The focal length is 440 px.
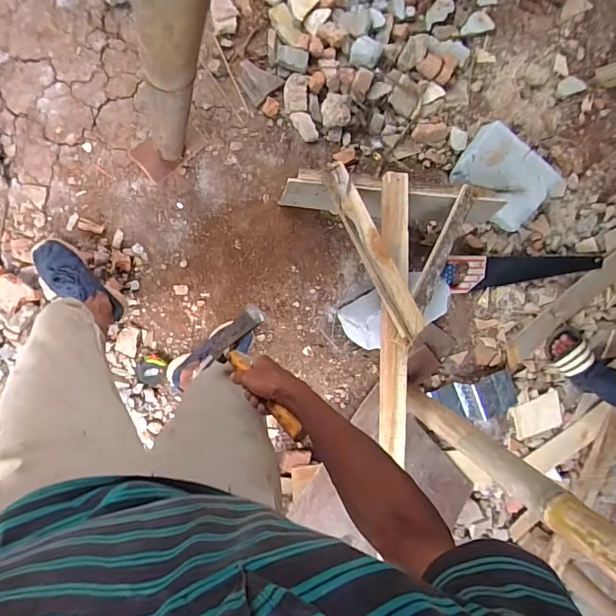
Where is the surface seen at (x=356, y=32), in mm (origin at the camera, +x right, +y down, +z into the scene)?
(138, -800, 1262)

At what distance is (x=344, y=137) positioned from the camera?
4.190 ft

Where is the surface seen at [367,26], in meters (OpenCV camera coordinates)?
(0.169, -0.807, 1.248)

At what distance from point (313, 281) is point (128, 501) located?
923 millimetres

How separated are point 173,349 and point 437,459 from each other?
0.884 m

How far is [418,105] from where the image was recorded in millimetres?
1296

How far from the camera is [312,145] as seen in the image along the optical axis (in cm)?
124.2

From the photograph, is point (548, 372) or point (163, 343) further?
point (548, 372)

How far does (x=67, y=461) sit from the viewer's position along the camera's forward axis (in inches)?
19.77

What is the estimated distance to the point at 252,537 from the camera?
27.5cm

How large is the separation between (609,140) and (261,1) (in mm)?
1096

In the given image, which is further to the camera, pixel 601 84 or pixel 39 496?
pixel 601 84

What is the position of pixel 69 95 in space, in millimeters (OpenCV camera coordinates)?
(-619, -552, 1099)

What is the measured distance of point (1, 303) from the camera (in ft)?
3.770

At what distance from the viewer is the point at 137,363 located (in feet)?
4.192

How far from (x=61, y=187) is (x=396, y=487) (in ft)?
3.782

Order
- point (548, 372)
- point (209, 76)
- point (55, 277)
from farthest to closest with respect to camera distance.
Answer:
1. point (548, 372)
2. point (209, 76)
3. point (55, 277)

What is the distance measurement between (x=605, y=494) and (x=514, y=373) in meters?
0.589

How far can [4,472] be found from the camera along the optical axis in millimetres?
487

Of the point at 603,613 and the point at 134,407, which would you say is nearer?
the point at 134,407

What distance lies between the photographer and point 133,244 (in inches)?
48.18

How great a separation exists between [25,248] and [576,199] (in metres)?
1.626

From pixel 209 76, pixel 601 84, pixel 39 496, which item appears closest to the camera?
pixel 39 496
